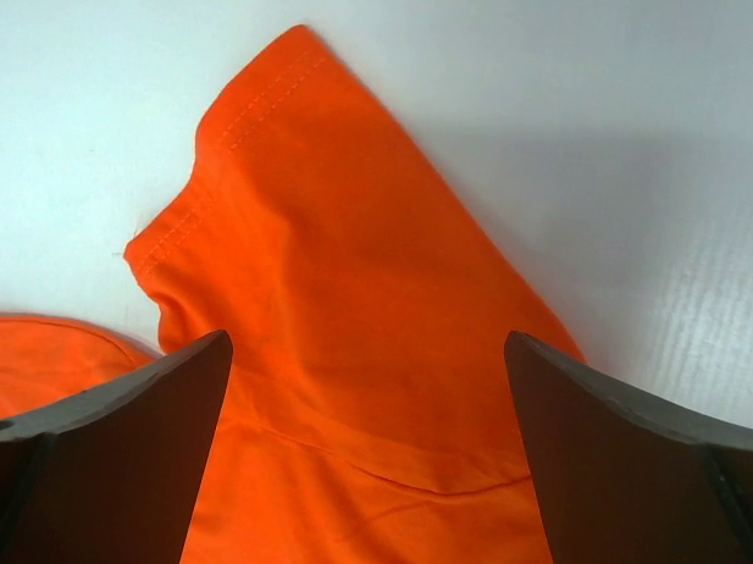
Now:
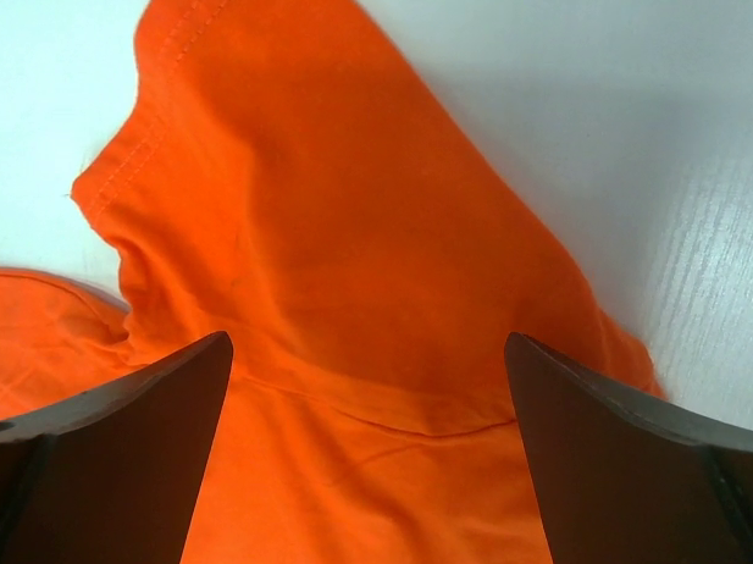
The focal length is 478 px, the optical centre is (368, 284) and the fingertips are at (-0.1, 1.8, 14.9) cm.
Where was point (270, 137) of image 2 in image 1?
[305, 214]
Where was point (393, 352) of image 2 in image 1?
[406, 410]
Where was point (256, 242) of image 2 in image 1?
[286, 304]
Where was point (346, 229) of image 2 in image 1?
[367, 296]
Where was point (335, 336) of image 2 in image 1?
[353, 394]
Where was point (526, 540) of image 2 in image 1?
out of view
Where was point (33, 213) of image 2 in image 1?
[86, 268]
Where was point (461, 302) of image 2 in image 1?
[468, 365]
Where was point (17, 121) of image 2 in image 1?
[83, 189]
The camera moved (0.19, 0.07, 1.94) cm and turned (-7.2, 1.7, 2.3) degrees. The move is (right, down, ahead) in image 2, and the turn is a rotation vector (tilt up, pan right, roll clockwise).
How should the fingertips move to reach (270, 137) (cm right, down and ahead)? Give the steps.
Match in image 1: (305, 214)
Lens distortion: small
Without the rotation = (305, 214) rotated by (7.2, -1.7, -2.3) degrees = (285, 154)
Disparity in y = 154 − 137 = 17 px
Pixels from centre = 154 − 284 = -130 px
Depth = (focal length × move down − pixels from centre × move ahead) ÷ disparity = (478 × 0.07 − (-130) × 1.94) ÷ 17 = (33.46 − (-252.2)) ÷ 17 = 285.66 ÷ 17 = 16.8 cm
Right of the camera = (x − centre x) × depth ÷ focal length = (270 − 368) × 16.8 ÷ 478 = -3.4 cm
Down from the camera = (y − centre y) × depth ÷ focal length = (137 − 284) × 16.8 ÷ 478 = -5.2 cm
From the fingertips = (right, down, depth) − fingertips = (-3.4, -5.2, 16.8) − (-0.1, 1.8, 14.9) = (-3.3, -7.0, 1.9) cm
Is that point where the fingertips would close? no
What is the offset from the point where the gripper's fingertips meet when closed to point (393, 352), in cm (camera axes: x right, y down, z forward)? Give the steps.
Match in image 1: (406, 410)
Lens distortion: small
Without the rotation = (406, 410) rotated by (7.2, -1.7, -2.3) degrees = (395, 346)
Disparity in y = 346 − 352 = -6 px, too small to triangulate
Depth by eye ≈ 17.5 cm
Right of the camera = (x − centre x) × depth ÷ focal length = (393 − 368) × 17.5 ÷ 478 = 0.9 cm
Down from the camera = (y − centre y) × depth ÷ focal length = (352 − 284) × 17.5 ÷ 478 = 2.5 cm
From the fingertips = (right, down, depth) − fingertips = (0.9, 2.5, 17.5) − (-0.1, 1.8, 14.9) = (1.0, 0.7, 2.6) cm
Is that point where the fingertips would close? no
